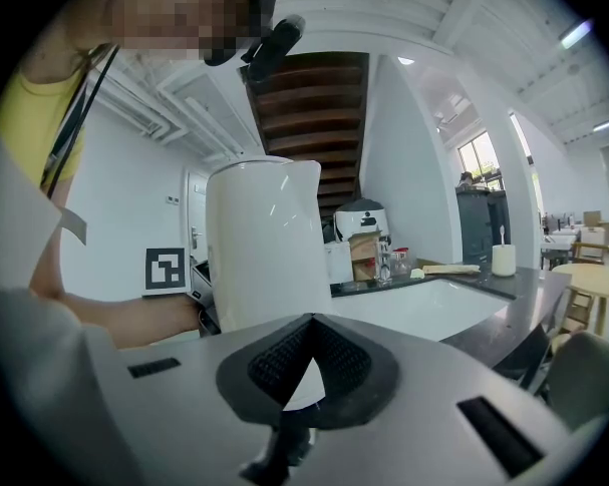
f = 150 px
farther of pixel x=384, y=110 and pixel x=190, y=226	Pixel x=190, y=226
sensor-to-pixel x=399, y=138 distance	3.5 feet
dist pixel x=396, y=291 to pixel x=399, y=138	4.5 feet
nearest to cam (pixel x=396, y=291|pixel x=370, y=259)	Pixel x=396, y=291
